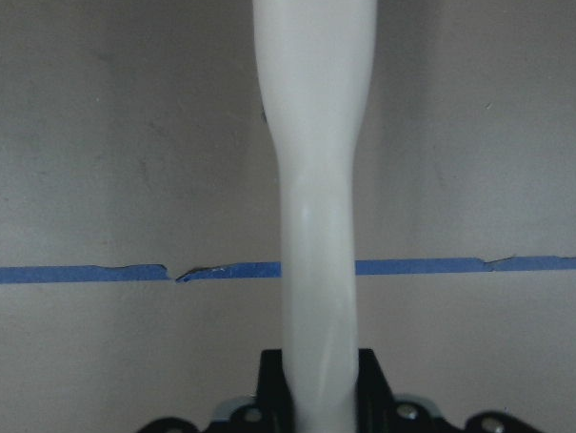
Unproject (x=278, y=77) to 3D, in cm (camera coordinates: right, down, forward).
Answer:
(-0.3, -4.5, 14.4)

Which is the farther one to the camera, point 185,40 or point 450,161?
point 450,161

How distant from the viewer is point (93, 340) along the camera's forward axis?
26.1 cm

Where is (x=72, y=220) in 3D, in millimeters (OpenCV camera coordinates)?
(-115, 2, 235)

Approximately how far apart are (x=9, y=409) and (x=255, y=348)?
15.6 centimetres

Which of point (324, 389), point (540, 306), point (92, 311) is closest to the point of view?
point (324, 389)

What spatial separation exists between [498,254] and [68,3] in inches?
10.65

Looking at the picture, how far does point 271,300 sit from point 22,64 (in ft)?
0.585

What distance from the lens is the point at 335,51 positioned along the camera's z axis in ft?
0.462

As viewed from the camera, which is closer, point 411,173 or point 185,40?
point 185,40

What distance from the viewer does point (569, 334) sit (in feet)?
0.989

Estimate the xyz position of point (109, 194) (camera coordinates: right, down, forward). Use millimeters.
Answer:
(-94, -12, 232)

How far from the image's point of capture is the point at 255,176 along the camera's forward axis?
23.8 centimetres

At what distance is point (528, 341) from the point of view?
300 mm

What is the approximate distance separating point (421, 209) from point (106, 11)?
19.3cm

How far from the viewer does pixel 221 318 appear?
0.265 metres

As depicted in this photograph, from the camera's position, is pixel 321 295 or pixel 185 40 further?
pixel 185 40

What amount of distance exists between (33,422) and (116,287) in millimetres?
111

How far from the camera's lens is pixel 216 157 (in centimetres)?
23.2

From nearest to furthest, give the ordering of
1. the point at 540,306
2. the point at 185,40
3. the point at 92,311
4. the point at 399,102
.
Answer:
the point at 185,40, the point at 399,102, the point at 92,311, the point at 540,306

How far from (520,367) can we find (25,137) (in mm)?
338

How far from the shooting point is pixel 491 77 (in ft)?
0.767

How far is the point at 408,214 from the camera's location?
25.6 cm
